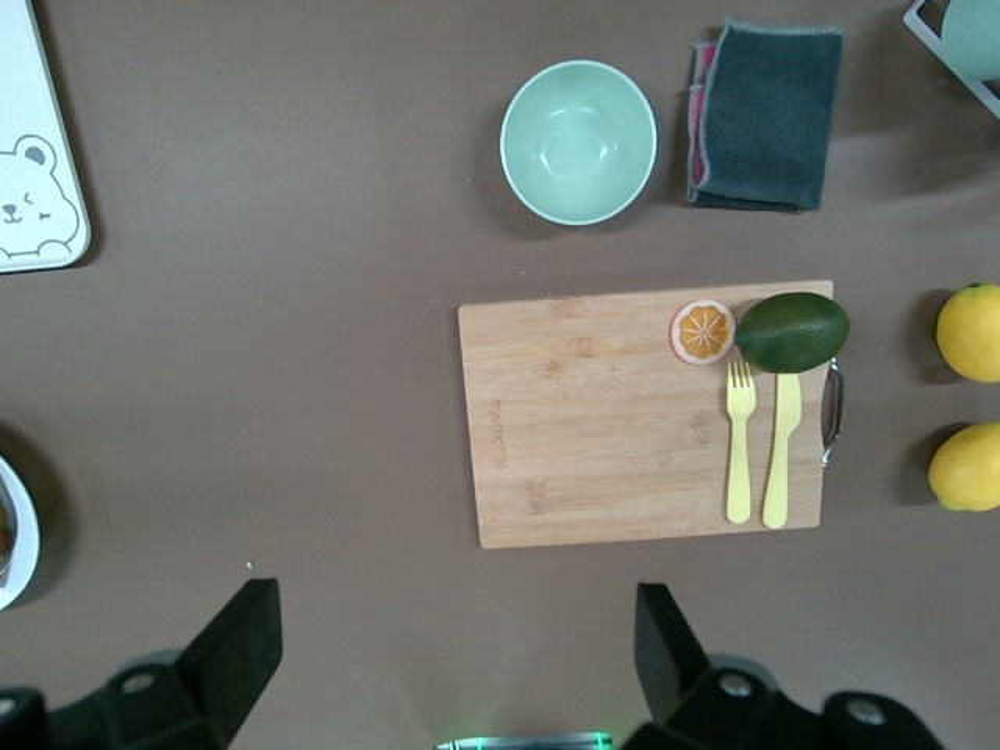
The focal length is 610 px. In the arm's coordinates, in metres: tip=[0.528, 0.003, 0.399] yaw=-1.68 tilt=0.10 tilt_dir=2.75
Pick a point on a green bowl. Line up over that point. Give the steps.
Green bowl: at (578, 133)
Where the gripper would land: (499, 351)
Offset right in the image ≈ 0.067 m
Offset up in the image ≈ 0.183 m
Image right, in the arm's axes = (cos(yaw), sin(yaw)) = (cos(-1.68), sin(-1.68)) = (-0.109, -0.994)
Image up, in the arm's axes = (-sin(yaw), cos(yaw)) = (0.994, -0.109)
Move = offset right · image right + offset up · image up = 0.067 · (-0.109, -0.994) + 0.183 · (0.994, -0.109) = (0.175, -0.087) m
Goal = tip + move = (0.528, 0.003) + (0.175, -0.087) = (0.703, -0.084) m
Distance to move = √(0.175² + (-0.087)²) = 0.195 m
Already lined up (within 0.02 m)? 0.195 ≥ 0.02, so no
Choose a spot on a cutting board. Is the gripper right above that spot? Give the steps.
Cutting board: at (599, 436)
Where the gripper would land: (499, 351)
Offset right in the image ≈ 0.091 m
Offset up in the image ≈ -0.081 m
Image right, in the arm's axes = (cos(yaw), sin(yaw)) = (cos(-1.68), sin(-1.68)) = (-0.109, -0.994)
Image up, in the arm's axes = (-sin(yaw), cos(yaw)) = (0.994, -0.109)
Move = offset right · image right + offset up · image up = 0.091 · (-0.109, -0.994) + (-0.081) · (0.994, -0.109) = (-0.090, -0.082) m
Goal = tip + move = (0.528, 0.003) + (-0.090, -0.082) = (0.438, -0.079) m
Distance to move = √((-0.090)² + (-0.082)²) = 0.122 m
Lined up (within 0.02 m)? 0.122 ≥ 0.02, so no
